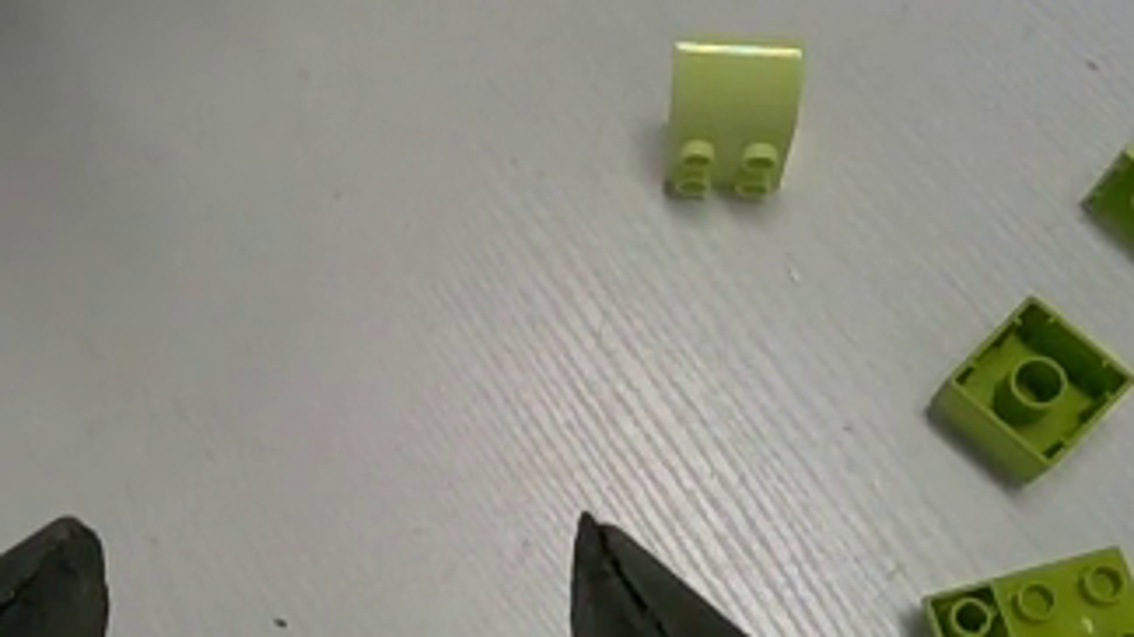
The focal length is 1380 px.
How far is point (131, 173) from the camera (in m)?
0.409
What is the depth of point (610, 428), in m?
0.367
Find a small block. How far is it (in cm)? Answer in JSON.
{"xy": [1034, 390], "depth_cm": 34.4}
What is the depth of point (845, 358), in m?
0.363
